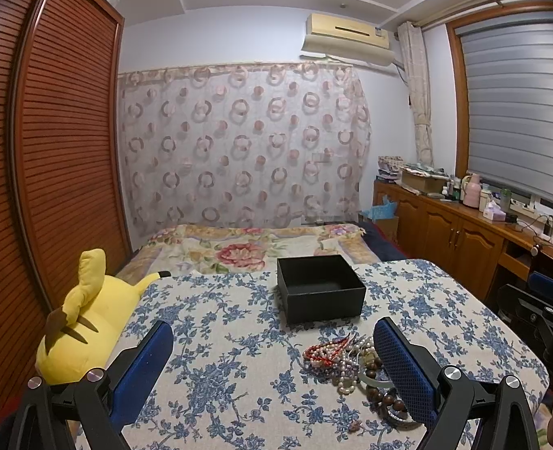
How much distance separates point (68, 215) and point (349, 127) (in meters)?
2.253

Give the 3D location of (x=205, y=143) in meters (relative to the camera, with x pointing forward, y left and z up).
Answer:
(2.057, 0.616, 0.723)

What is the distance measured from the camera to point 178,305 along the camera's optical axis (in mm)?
416

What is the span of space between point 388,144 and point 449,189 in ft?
2.808

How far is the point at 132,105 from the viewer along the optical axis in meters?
1.819

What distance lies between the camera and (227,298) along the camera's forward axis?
43.9 cm

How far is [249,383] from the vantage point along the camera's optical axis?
0.262 metres

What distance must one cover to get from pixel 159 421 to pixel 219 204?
6.938ft

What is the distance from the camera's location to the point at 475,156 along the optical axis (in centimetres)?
151.2

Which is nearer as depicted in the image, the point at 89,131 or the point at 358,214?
the point at 89,131

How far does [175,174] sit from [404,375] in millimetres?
2285

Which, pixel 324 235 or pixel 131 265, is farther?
pixel 324 235

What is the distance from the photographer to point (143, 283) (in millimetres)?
681

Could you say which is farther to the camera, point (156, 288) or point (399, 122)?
point (399, 122)

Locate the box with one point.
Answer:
(321, 290)

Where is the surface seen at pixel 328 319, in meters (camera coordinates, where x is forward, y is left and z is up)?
(0.379, -0.084, -0.152)

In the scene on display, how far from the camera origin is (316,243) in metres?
1.418

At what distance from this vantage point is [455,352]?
0.893 feet
